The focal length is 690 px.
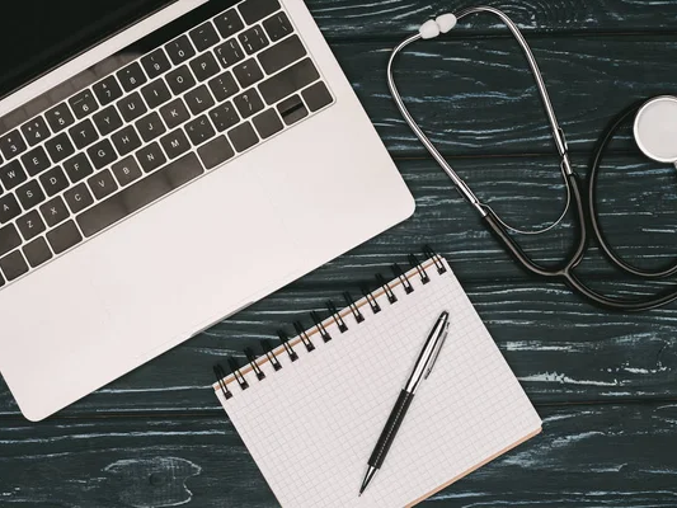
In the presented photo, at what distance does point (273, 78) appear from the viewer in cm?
66

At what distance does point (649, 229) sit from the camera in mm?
724

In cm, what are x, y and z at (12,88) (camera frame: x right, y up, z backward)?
(-31, 16, -67)

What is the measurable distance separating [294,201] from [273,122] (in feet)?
0.25

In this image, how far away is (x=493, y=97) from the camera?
2.40 ft

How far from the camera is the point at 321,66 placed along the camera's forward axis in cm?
67

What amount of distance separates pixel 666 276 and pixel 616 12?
28cm

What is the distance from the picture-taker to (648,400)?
72 centimetres

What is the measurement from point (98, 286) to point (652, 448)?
59cm

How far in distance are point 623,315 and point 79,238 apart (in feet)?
1.81

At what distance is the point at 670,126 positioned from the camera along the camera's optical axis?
70 centimetres

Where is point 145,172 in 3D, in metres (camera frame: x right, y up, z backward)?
(-0.18, 0.08, -0.66)

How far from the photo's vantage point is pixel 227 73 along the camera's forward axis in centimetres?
66

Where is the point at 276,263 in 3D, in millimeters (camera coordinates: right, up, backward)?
(-60, -9, -665)

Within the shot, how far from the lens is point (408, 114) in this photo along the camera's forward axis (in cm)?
72

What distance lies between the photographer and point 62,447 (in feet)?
2.41

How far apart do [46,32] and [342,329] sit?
41cm

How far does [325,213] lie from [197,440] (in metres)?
0.28
